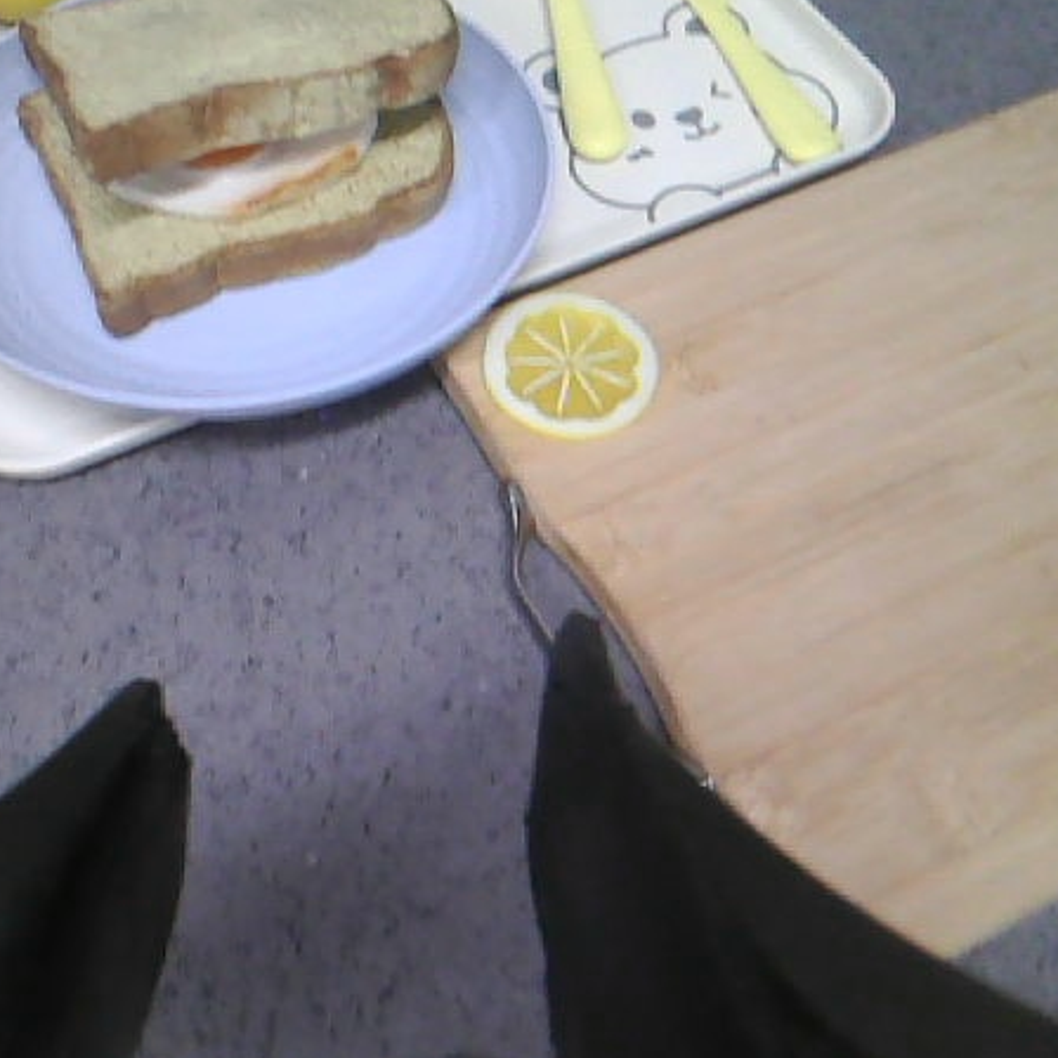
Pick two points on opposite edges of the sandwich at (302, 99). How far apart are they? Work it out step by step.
True size ≈ 14.9 cm
Edges: (49, 185), (457, 47)
Size in pixels = sqrt((457 - 49)^2 + (185 - 47)^2) = 431 px
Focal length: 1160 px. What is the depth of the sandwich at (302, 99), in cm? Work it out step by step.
Depth = focal length * true size / size in pixels = 1160 * 14.9 / 431 = 40.1 cm
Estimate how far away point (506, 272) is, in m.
0.366
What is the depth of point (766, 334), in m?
0.390
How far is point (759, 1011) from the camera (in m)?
0.072
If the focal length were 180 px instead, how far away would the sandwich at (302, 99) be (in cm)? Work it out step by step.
Depth = focal length * true size / size in pixels = 180 * 14.9 / 431 = 6.2 cm
